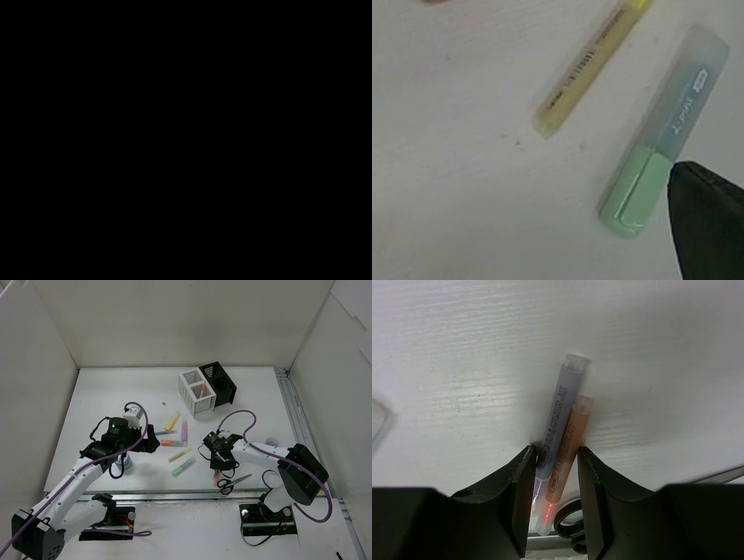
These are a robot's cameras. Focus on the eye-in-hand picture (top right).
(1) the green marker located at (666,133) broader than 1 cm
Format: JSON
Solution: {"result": true}
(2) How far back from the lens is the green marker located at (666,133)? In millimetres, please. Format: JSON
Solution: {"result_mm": 313}
